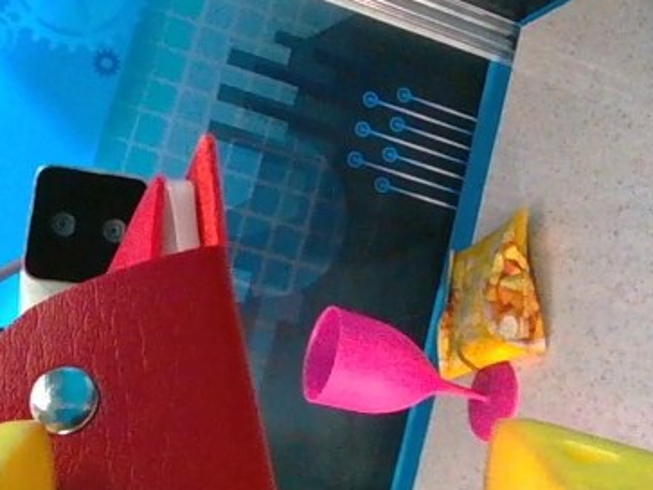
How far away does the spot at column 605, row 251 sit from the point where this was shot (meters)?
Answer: 0.568
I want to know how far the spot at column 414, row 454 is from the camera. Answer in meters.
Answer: 0.778
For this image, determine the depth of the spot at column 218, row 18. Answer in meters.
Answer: 0.763
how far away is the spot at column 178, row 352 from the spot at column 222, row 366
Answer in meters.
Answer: 0.007
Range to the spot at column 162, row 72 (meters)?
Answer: 0.744
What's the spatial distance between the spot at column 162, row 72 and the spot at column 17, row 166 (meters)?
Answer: 0.183
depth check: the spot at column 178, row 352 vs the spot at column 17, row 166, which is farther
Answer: spot at column 17, row 166
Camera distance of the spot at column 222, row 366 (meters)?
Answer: 0.113
